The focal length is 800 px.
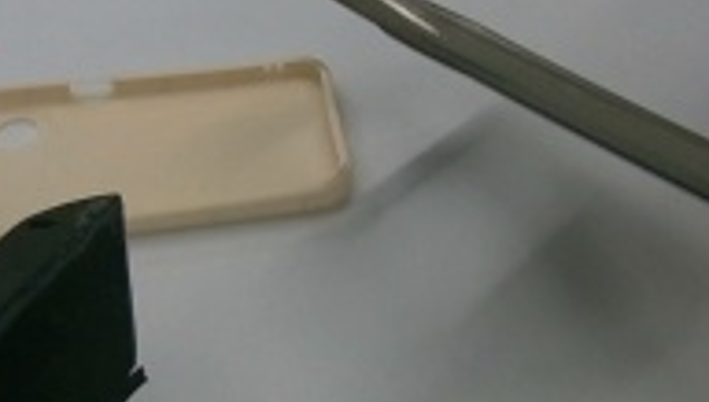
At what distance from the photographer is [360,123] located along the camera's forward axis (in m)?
0.329

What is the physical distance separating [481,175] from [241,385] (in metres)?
0.124

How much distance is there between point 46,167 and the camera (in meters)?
0.310

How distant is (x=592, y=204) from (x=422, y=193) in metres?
0.063

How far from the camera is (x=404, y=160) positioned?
314 mm

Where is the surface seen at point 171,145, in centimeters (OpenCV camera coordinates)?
(-7.2, -2.2, 31.8)

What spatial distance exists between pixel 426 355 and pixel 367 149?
9.7cm

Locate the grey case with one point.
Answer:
(555, 101)

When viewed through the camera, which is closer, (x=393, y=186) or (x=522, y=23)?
(x=393, y=186)

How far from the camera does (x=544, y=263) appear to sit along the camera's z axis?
10.93 inches

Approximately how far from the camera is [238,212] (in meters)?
0.288

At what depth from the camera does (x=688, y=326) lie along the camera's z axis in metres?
0.260

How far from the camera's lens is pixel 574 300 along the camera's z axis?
0.267m

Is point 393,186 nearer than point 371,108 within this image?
Yes

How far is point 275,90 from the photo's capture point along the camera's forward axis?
0.343 m

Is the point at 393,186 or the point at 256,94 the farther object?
the point at 256,94

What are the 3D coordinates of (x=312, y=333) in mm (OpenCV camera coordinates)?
(-13, 42, 258)

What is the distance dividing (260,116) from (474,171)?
9.1 centimetres
